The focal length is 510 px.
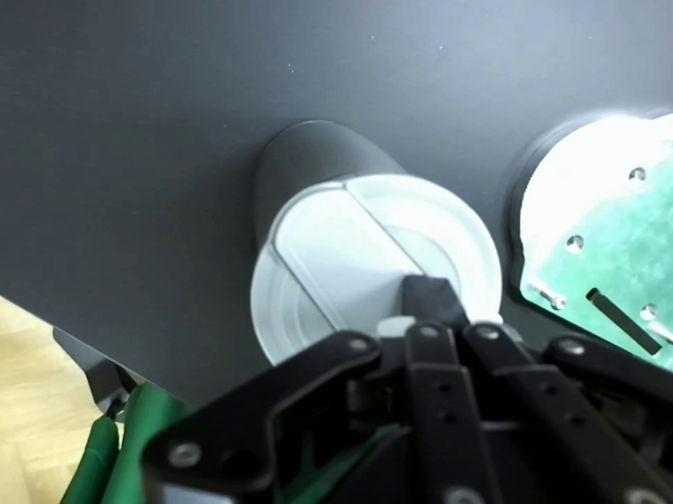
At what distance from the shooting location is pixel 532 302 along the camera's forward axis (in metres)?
0.427

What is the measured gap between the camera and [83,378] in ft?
3.928

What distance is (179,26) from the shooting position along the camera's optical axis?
0.351m

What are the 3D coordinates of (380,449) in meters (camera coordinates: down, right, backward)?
(0.035, 0.008, -0.090)

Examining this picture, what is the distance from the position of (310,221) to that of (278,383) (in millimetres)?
73

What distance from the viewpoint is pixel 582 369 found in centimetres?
11.4

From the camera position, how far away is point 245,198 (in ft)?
1.283

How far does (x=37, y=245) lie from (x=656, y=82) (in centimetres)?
49.2

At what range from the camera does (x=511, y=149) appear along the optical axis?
407 mm

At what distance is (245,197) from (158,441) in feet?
1.033

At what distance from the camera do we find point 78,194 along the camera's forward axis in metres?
0.376

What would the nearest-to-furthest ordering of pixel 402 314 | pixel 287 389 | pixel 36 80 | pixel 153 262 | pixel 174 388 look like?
1. pixel 287 389
2. pixel 402 314
3. pixel 36 80
4. pixel 153 262
5. pixel 174 388

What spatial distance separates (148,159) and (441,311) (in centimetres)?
29.8

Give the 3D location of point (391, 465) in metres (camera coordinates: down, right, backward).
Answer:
(0.036, 0.009, -0.085)

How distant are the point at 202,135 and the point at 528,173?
0.824 ft

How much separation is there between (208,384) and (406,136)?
26.2cm

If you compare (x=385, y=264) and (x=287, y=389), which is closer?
(x=287, y=389)

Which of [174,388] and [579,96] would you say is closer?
[579,96]

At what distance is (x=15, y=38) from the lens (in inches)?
13.45

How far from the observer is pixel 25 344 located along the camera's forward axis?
1155 mm

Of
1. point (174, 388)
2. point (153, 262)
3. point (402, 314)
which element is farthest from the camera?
point (174, 388)

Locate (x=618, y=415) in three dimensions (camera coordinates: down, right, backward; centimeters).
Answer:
(3.6, 6.2, -11.2)
